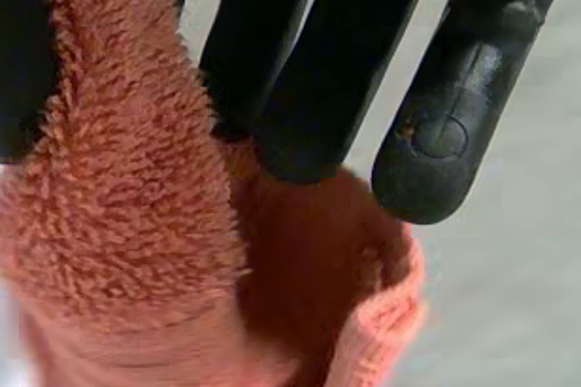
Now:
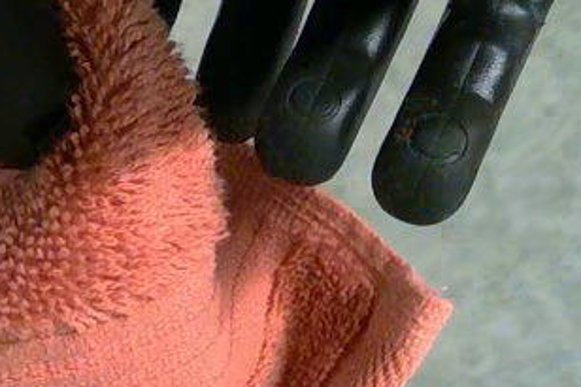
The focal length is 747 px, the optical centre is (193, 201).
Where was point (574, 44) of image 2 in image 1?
out of view
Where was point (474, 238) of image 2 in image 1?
out of view
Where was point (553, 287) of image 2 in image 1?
out of view
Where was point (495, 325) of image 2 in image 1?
out of view
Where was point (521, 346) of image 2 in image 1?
out of view
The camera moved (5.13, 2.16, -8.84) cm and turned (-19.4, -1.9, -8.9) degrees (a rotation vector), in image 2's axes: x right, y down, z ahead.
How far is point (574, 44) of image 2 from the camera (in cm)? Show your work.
Match in image 1: out of view, so can't triangulate
Estimated depth ≈ 59.4 cm
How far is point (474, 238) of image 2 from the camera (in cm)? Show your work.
Match in image 1: out of view, so can't triangulate
Estimated depth ≈ 65.3 cm
